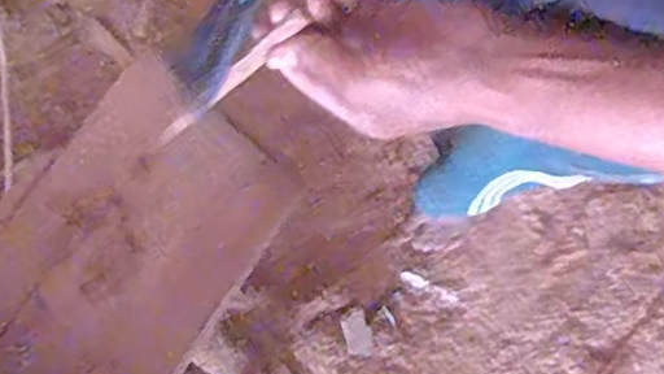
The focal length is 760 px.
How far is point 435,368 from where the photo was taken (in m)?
1.190

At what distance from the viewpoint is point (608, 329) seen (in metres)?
1.200

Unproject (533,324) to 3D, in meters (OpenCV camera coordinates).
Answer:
(0.313, 0.213, 1.200)

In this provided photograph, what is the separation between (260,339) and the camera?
1.155 meters

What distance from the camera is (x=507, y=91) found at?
0.381 meters

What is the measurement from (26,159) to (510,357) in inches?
35.09

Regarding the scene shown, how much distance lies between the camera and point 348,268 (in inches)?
47.19

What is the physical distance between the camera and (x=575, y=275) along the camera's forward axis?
1.212 metres

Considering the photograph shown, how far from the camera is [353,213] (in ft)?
3.968

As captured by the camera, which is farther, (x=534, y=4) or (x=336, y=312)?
(x=336, y=312)

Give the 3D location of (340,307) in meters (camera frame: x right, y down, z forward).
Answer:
(0.013, 0.186, 1.187)

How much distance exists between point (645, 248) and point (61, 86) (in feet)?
3.265

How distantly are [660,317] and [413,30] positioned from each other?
955mm

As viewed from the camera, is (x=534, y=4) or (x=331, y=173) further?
(x=331, y=173)

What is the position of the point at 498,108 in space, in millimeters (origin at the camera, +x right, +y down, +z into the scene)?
(84, -39, 386)

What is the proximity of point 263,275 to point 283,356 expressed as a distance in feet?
0.410

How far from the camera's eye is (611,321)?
120.3 centimetres

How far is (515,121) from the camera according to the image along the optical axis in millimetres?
385

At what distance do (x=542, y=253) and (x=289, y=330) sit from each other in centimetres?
41.4

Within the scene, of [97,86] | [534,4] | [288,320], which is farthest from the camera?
[288,320]

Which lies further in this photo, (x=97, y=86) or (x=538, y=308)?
(x=538, y=308)

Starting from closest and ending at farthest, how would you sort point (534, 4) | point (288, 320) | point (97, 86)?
point (534, 4)
point (97, 86)
point (288, 320)

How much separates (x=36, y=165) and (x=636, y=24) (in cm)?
37.3
